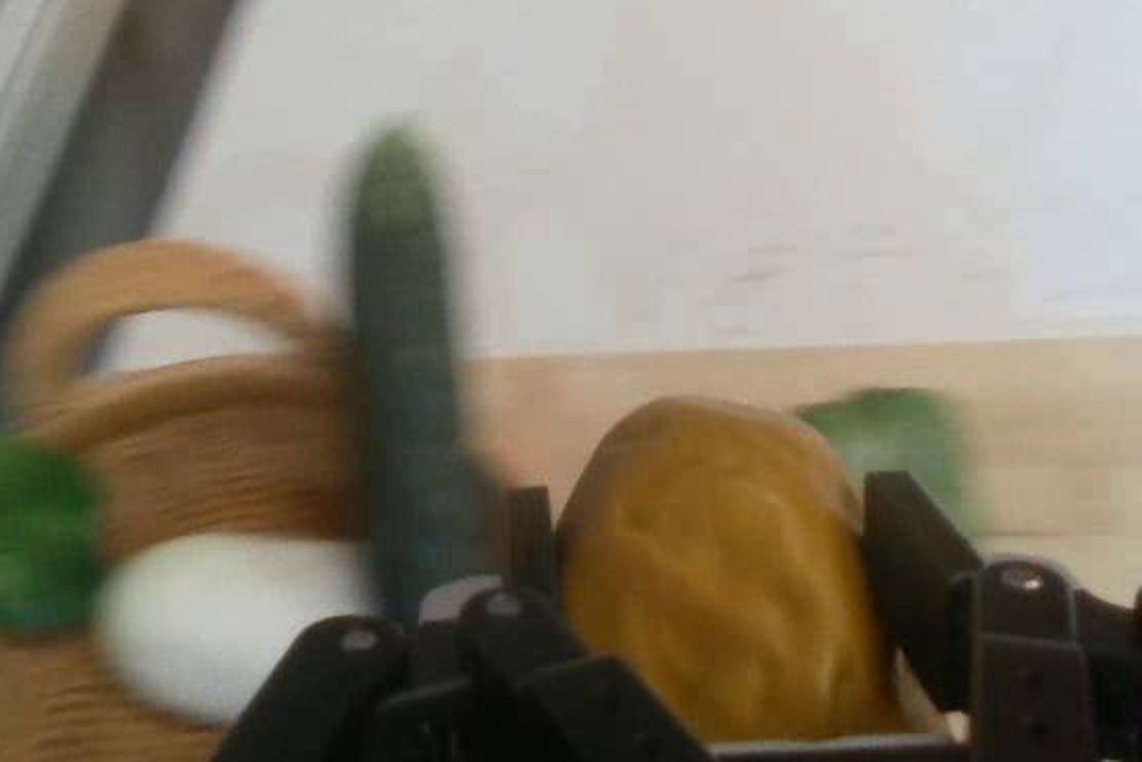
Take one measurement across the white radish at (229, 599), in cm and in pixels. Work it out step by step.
Actual size ≈ 7.2 cm
Opposite edges: (126, 683), (305, 538)
Size in pixels = √((305 - 126)² + (683 - 538)²) = 230 px
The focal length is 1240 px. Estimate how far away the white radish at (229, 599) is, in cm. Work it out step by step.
Distance from the camera = focal length × actual size / size in pixels = 1240 × 7.2 / 230 = 38.8 cm
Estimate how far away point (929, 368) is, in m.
0.473
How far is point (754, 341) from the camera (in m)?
0.502
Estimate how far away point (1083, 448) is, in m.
0.451
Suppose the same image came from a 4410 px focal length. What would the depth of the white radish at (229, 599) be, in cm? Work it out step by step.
Distance from the camera = focal length × actual size / size in pixels = 4410 × 7.2 / 230 = 138.1 cm
